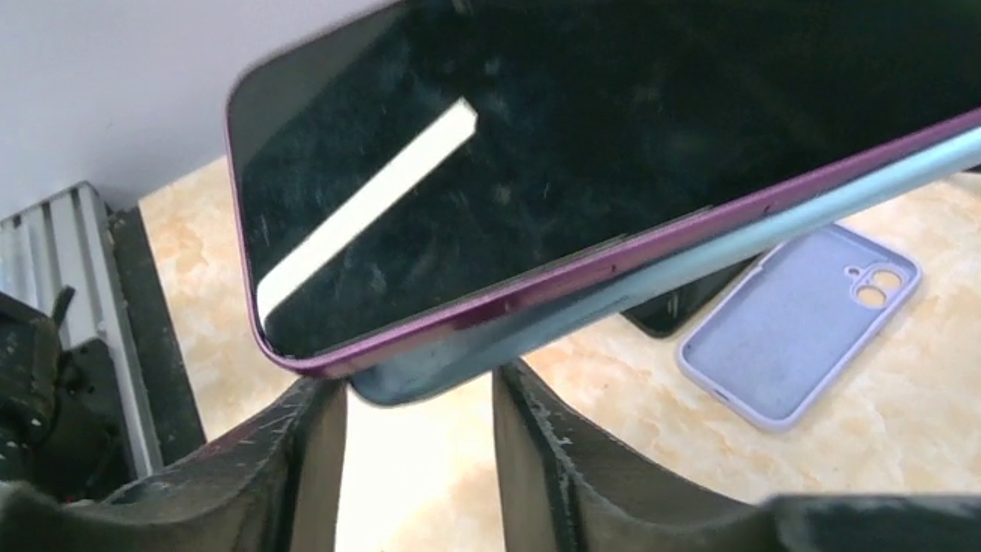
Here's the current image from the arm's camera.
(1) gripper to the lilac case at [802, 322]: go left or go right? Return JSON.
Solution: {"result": "right"}
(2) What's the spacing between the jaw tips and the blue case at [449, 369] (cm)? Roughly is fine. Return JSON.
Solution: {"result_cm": 4}
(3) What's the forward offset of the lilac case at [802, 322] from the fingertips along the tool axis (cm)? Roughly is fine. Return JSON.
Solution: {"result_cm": 15}
